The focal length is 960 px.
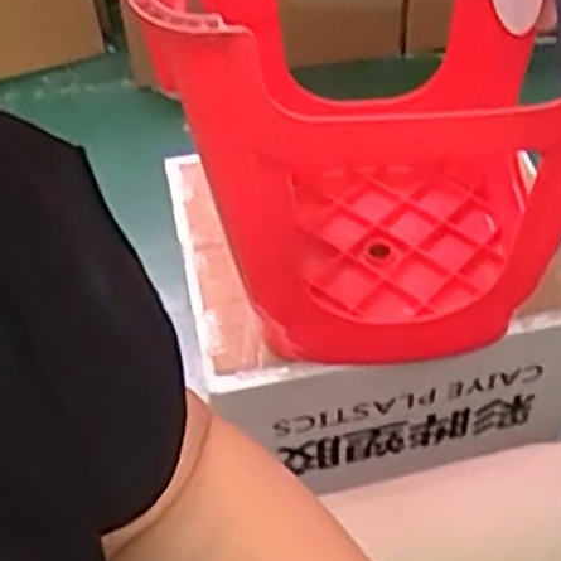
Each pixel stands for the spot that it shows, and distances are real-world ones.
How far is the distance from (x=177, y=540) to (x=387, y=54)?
1506 millimetres

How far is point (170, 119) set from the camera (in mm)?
1611

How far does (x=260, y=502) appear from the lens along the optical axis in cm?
36.7

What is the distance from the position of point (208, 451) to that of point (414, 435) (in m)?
0.739

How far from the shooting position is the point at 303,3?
178.5 centimetres

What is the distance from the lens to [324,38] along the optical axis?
5.949ft

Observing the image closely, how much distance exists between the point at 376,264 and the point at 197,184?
0.767 feet

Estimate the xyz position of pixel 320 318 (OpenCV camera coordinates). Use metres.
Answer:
(0.037, 0.034, 0.863)

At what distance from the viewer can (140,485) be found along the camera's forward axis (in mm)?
327

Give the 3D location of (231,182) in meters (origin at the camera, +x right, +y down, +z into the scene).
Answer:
(-0.035, -0.072, 0.709)

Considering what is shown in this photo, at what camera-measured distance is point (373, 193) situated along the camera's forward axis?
107.0 cm

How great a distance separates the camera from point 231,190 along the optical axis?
720 mm

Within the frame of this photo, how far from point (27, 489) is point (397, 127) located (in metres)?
0.412

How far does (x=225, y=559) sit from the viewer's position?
0.348 m

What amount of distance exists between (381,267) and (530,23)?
31.1cm

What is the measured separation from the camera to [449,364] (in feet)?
3.247

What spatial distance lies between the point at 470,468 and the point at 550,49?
35.3 centimetres

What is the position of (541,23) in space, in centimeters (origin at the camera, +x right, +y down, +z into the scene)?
(21.2, -20.9, 76.5)
